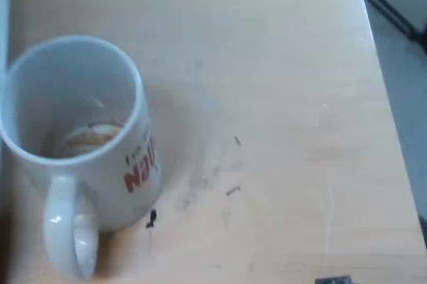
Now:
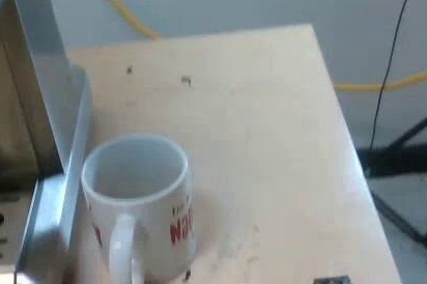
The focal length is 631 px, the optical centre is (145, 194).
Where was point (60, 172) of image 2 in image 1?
out of view
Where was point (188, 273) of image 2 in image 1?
[153, 214]
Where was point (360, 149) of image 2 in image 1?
out of view
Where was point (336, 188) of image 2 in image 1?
[341, 76]
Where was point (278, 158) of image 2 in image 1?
[266, 29]
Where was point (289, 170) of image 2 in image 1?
[281, 49]
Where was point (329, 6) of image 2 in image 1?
out of view
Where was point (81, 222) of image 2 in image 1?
hidden
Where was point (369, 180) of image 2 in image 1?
out of view
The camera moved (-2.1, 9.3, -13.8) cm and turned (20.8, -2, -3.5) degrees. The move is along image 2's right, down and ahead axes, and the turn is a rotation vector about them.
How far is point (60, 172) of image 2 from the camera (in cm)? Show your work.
Match in image 1: out of view, so can't triangulate
Estimated depth ≈ 54.9 cm
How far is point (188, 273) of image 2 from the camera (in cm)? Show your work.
Match in image 1: (153, 214)
Lens distortion: small
Corrected for the turn = (153, 214) rotated by (-20.8, 2, 3.5) degrees = (168, 458)
Disparity in y = 458 - 273 = 185 px
Pixels from centre = 458 - 194 = 264 px
Depth = (focal length · move down - pixels from centre · move ahead) / disparity = (631 · 9.3 - 264 · (-13.8)) / 185 = (5868.3 - (-3643.2)) / 185 = 9511.5 / 185 = 51.4 cm
